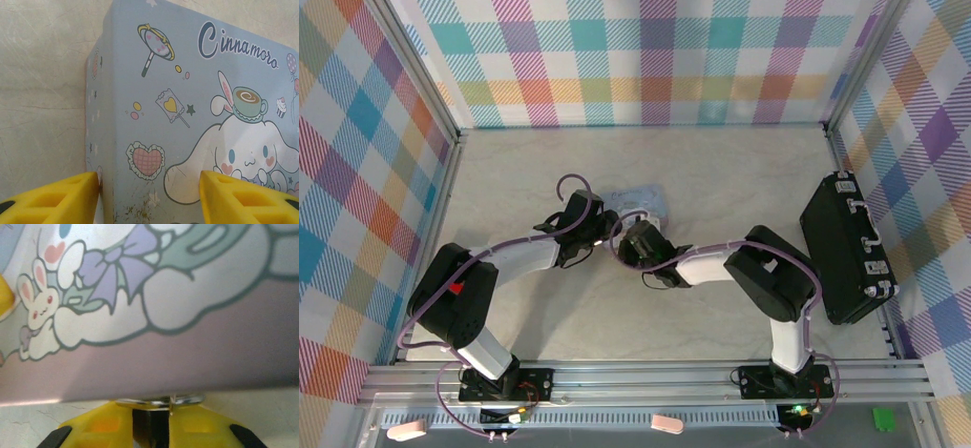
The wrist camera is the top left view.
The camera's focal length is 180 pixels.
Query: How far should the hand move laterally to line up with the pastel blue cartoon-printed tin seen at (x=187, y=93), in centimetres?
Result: right: 2 centimetres
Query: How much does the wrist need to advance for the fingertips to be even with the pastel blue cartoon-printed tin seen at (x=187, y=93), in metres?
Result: 0.02 metres
